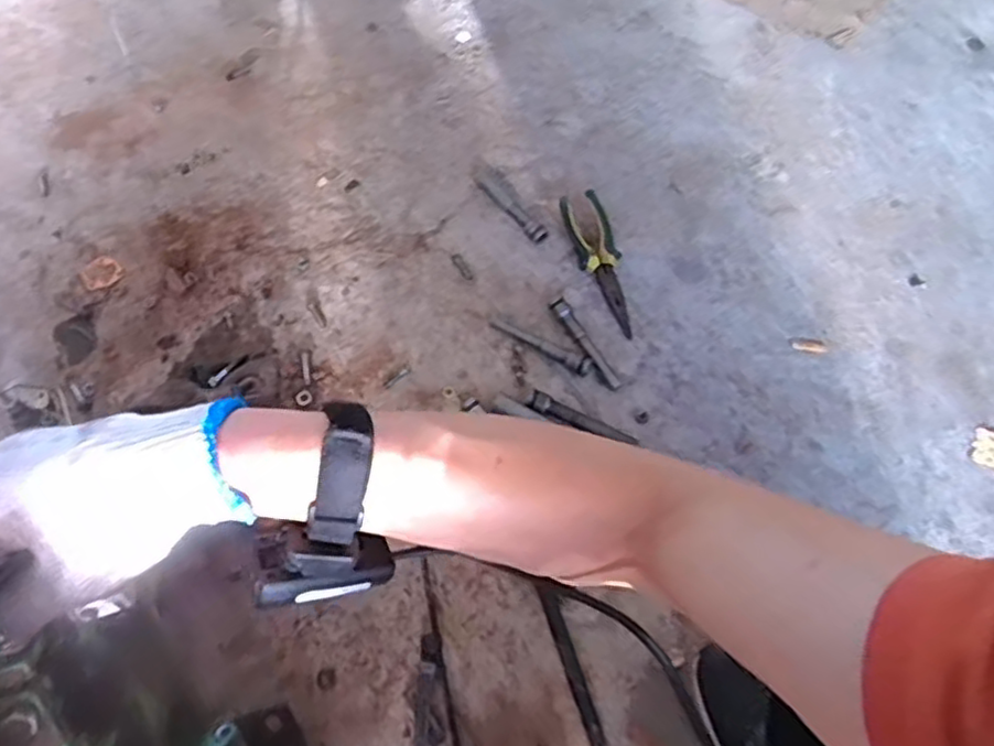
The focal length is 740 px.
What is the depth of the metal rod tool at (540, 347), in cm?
86.9
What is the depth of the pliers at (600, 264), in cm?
91.2
